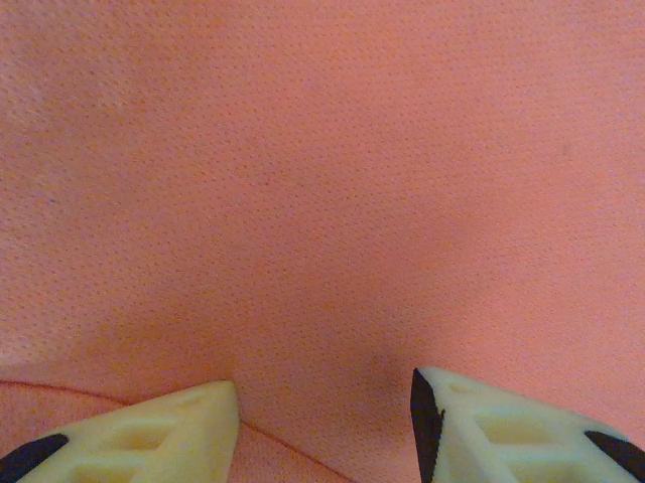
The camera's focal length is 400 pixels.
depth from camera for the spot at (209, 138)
About 8.4 cm
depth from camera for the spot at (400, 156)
About 8.8 cm
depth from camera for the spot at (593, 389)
About 10.5 cm
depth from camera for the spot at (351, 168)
About 8.8 cm
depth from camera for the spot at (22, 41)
About 7.7 cm
